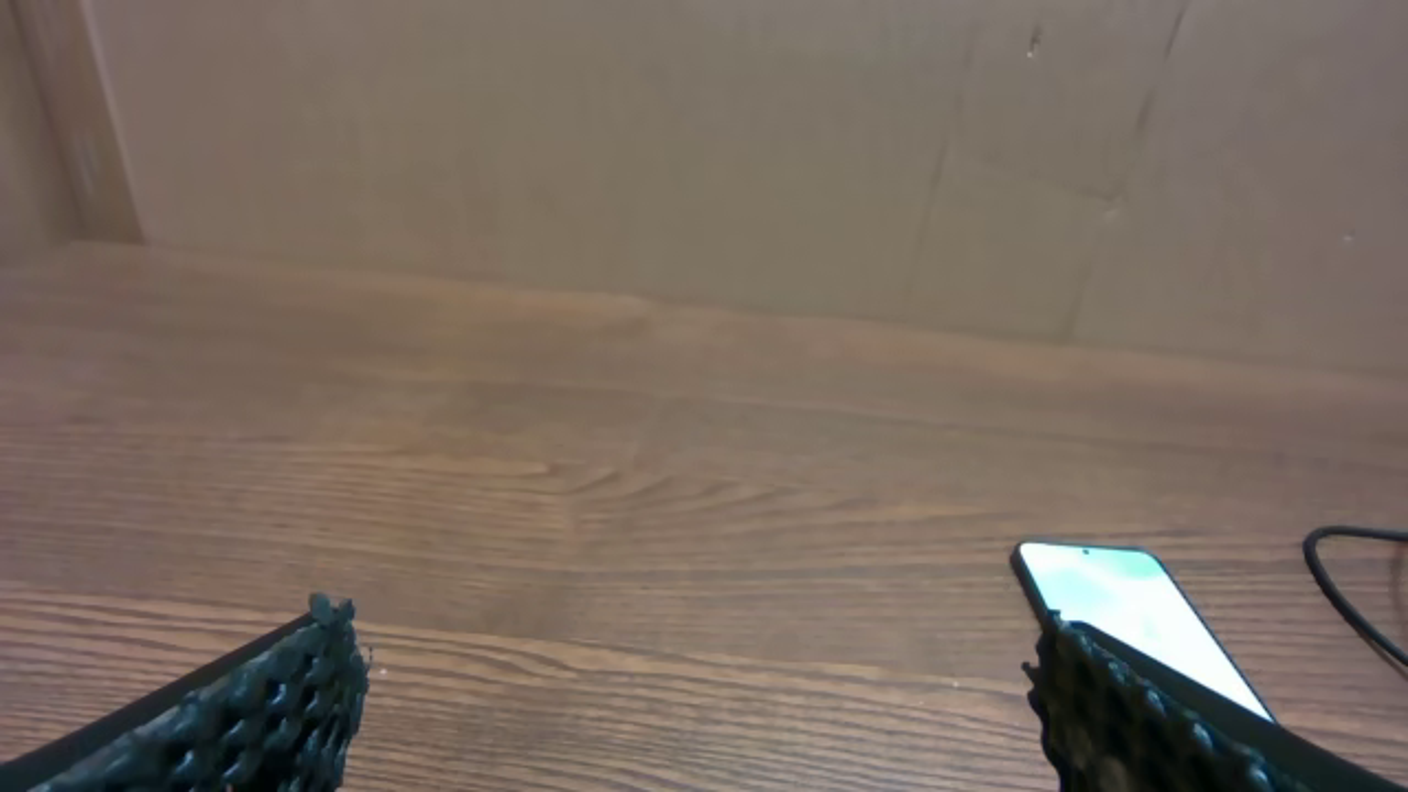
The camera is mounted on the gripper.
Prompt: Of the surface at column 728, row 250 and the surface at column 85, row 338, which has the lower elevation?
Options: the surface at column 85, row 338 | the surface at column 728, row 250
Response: the surface at column 85, row 338

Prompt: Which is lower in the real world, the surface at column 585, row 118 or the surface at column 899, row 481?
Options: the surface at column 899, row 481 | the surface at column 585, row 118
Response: the surface at column 899, row 481

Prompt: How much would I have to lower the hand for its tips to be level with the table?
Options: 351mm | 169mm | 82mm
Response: 169mm

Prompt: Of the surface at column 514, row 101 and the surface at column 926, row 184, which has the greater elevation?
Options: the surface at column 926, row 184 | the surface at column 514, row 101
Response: the surface at column 514, row 101

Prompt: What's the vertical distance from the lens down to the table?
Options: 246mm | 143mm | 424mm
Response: 246mm

